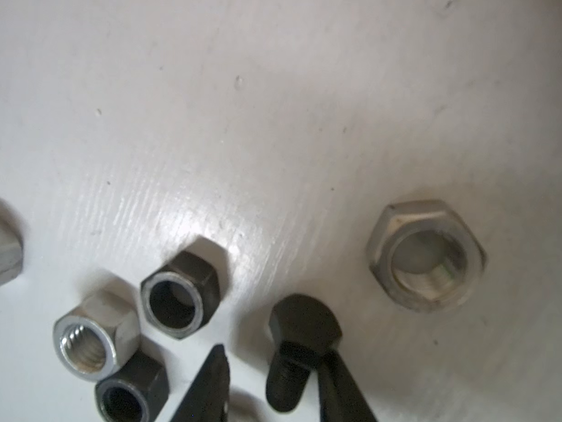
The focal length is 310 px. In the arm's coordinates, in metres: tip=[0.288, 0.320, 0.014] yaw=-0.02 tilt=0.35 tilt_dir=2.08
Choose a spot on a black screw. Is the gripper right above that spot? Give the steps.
Black screw: pixel (303, 330)
Spot straight below the gripper: (270, 361)
Error right in the image: about 0.011 m
Error up in the image: about 0.013 m
Image right, in the arm's axes = (cos(yaw), sin(yaw)) = (cos(-0.02), sin(-0.02)) = (1.000, -0.020)
Image up, in the arm's axes = (-sin(yaw), cos(yaw)) = (0.020, 1.000)
Move = error right * image right + error up * image up = 0.011 * (1.000, -0.020) + 0.013 * (0.020, 1.000) = (0.011, 0.013) m
New position = tip + move = (0.288, 0.320) + (0.011, 0.013) = (0.299, 0.333) m
Distance to move = sqrt(0.011^2 + 0.013^2) = 0.017 m
Lined up (within 0.02 m)? 0.017 < 0.02, so yes
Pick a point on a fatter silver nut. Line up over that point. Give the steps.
Fatter silver nut: pixel (425, 256)
Spot straight below the gripper: (270, 361)
Error right in the image: about 0.042 m
Error up in the image: about 0.035 m
Image right, in the arm's axes = (cos(yaw), sin(yaw)) = (cos(-0.02), sin(-0.02)) = (1.000, -0.020)
Image up, in the arm's axes = (-sin(yaw), cos(yaw)) = (0.020, 1.000)
Move = error right * image right + error up * image up = 0.042 * (1.000, -0.020) + 0.035 * (0.020, 1.000) = (0.043, 0.034) m
New position = tip + move = (0.288, 0.320) + (0.043, 0.034) = (0.331, 0.354) m
Distance to move = sqrt(0.043^2 + 0.034^2) = 0.055 m
Already lined up (within 0.02 m)? 0.055 >= 0.02, so no
